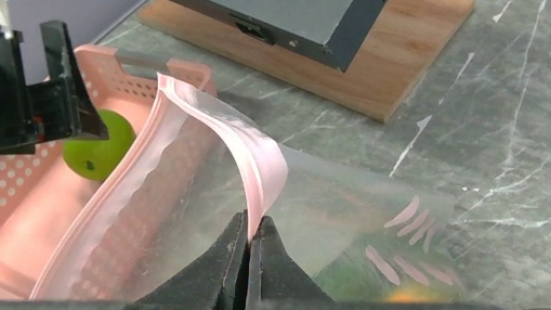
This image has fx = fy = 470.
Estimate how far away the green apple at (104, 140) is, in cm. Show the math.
Actual size ≈ 7.8 cm
Edges: (74, 171), (126, 119)
Size in pixels = √((126 - 74)² + (171 - 119)²) = 74 px
Distance from the camera = focal length · actual size / size in pixels = 470 · 7.8 / 74 = 49.5 cm
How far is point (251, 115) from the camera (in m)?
0.568
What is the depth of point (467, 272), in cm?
40.6
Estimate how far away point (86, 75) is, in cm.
59.4
